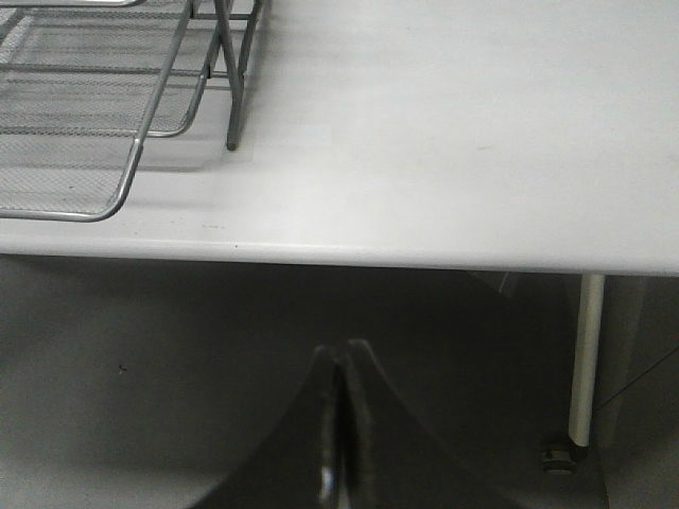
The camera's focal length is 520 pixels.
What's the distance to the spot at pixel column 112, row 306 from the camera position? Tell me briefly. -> The distance from the camera to the spot at pixel column 112, row 306 is 127.0 centimetres.
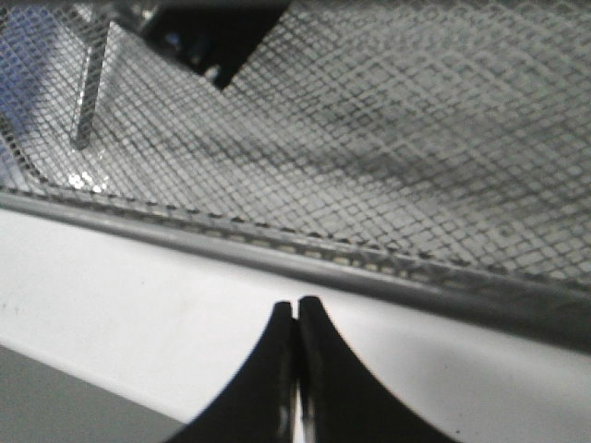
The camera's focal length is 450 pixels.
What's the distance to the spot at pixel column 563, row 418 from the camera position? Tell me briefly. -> The distance from the camera to the spot at pixel column 563, row 418 is 15.6 centimetres.
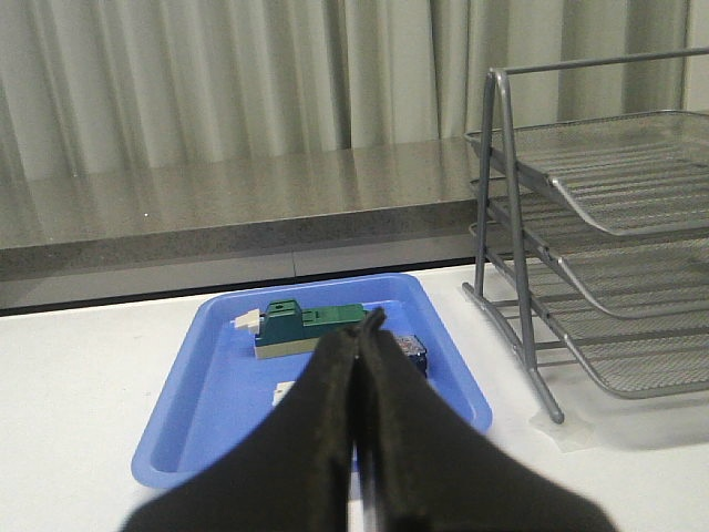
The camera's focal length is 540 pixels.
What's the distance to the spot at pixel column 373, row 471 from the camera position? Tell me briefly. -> The distance from the camera to the spot at pixel column 373, row 471 is 8.8 centimetres.
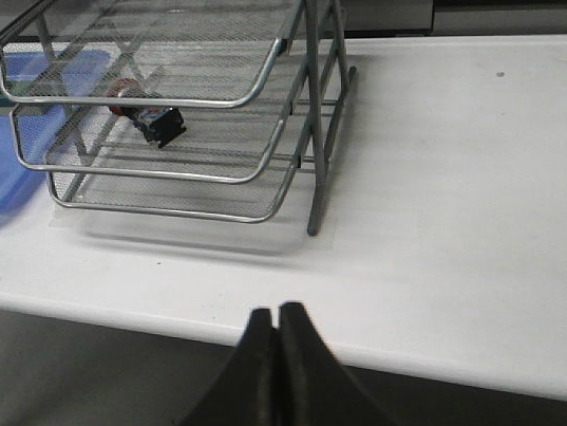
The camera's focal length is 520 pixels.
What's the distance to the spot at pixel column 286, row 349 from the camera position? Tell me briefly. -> The distance from the camera to the spot at pixel column 286, row 349 is 9.2 centimetres.
